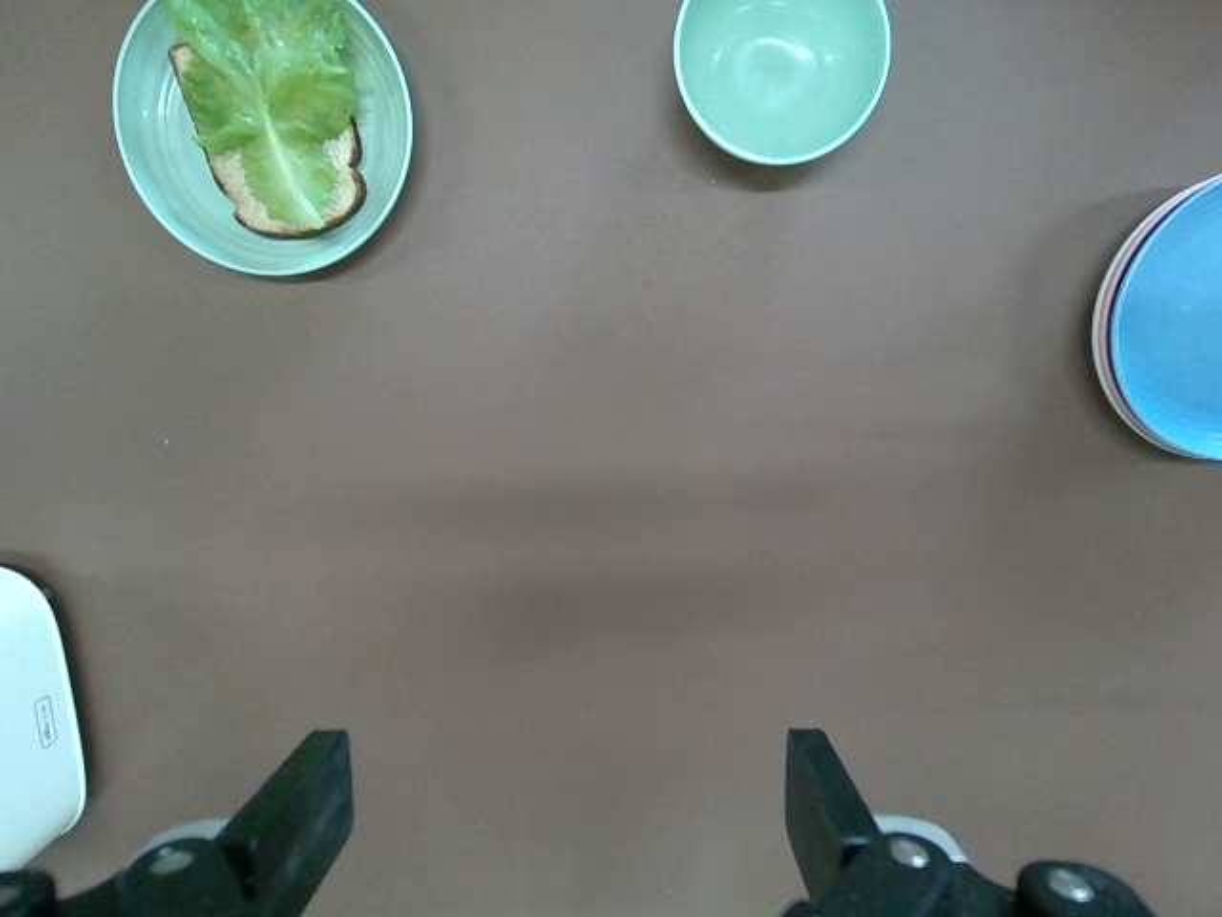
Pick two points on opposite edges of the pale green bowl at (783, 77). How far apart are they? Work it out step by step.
True span ≈ 12.7 cm
Edge pixels: (678, 83), (884, 83)
Span in the image = 884 - 678 = 206 px
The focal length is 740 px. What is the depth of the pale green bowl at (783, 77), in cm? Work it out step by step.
Distance = focal length * true span / span in the image = 740 * 12.7 / 206 = 45.6 cm
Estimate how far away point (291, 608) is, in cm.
57.5
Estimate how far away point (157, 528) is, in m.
0.564
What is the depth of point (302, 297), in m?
0.533
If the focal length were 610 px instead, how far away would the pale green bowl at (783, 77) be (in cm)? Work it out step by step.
Distance = focal length * true span / span in the image = 610 * 12.7 / 206 = 37.6 cm
